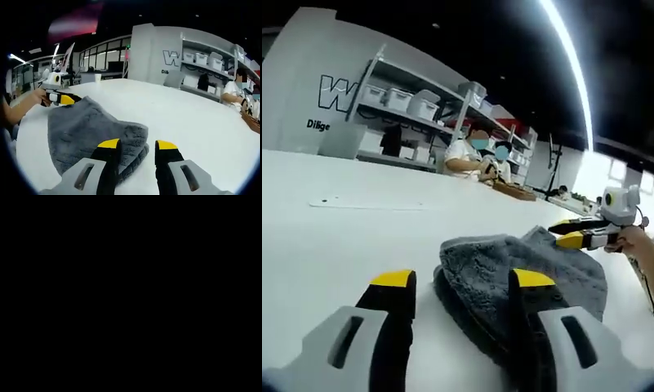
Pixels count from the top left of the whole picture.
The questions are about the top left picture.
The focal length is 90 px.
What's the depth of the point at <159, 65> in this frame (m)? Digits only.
2.42
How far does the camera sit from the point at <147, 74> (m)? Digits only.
2.53
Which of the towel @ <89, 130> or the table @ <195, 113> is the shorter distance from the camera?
towel
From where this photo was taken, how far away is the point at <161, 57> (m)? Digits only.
2.31
